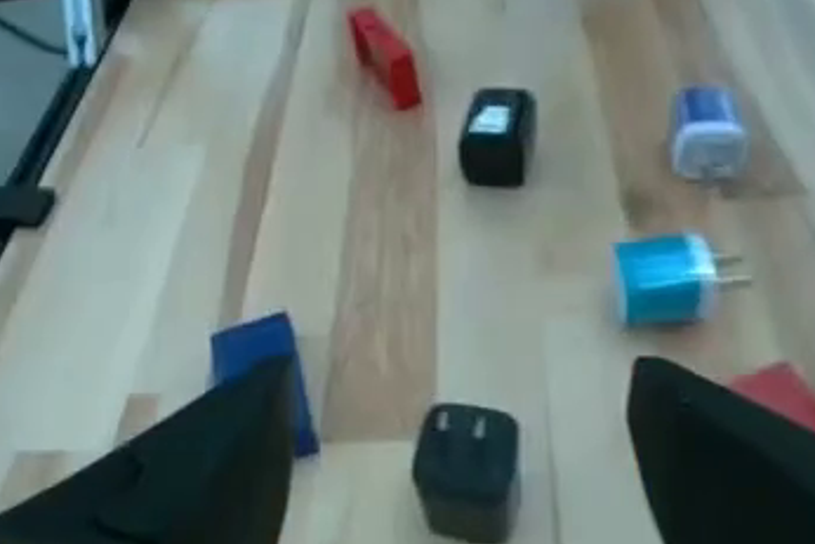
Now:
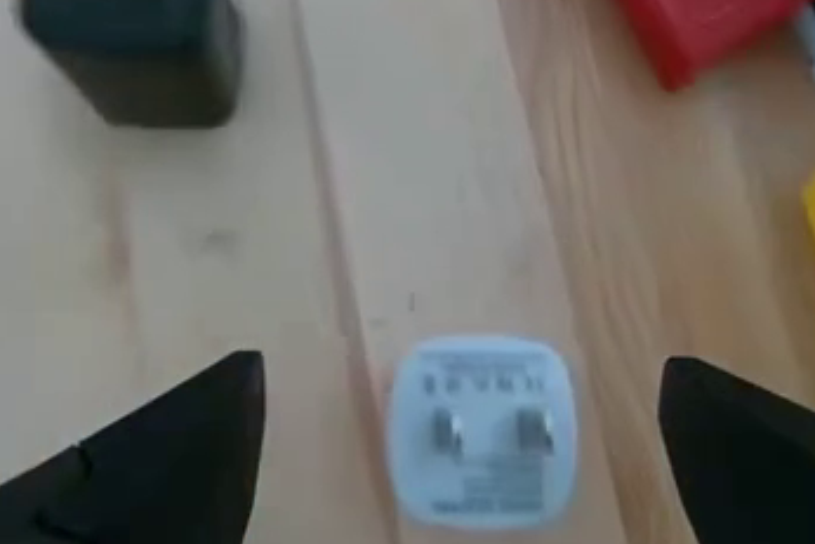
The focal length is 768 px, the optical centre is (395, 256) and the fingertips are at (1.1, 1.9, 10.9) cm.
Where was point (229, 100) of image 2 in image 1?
[508, 531]
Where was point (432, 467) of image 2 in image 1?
out of view
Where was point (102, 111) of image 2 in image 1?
[431, 525]
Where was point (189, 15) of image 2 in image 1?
[501, 484]
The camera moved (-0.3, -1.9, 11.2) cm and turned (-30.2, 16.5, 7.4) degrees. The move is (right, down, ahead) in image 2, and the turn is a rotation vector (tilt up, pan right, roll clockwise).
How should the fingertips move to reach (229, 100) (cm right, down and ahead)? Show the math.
Same point in image 1: (508, 531)
Lens distortion: too large to triangulate
Estimated depth ~ 15.6 cm
Right of the camera = (x - centre x) * depth / focal length = (229 - 395) * 15.6 / 768 = -3.4 cm
Down from the camera = (y - centre y) * depth / focal length = (100 - 256) * 15.6 / 768 = -3.2 cm
From the fingertips = (right, down, depth) - fingertips = (-3.4, -3.2, 15.6) - (1.1, 1.9, 10.9) = (-4.5, -5.1, 4.7) cm
Is that point where the fingertips would close? no
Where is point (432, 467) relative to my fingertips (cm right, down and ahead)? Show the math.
Same point in image 1: out of view, so can't triangulate
Estimated depth ~ 11.8 cm
Right of the camera = (x - centre x) * depth / focal length = (432 - 395) * 11.8 / 768 = 0.6 cm
Down from the camera = (y - centre y) * depth / focal length = (467 - 256) * 11.8 / 768 = 3.2 cm
From the fingertips = (right, down, depth) - fingertips = (0.6, 3.2, 11.8) - (1.1, 1.9, 10.9) = (-0.5, 1.3, 0.9) cm
Is that point where the fingertips would close? maybe
